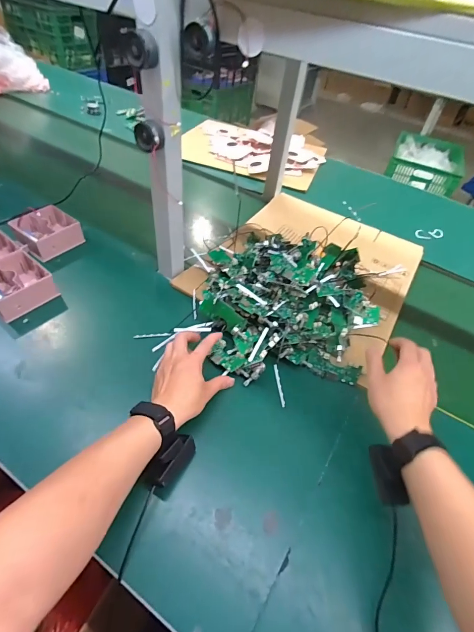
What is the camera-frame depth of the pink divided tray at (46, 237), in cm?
71.4
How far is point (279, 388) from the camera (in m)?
0.510
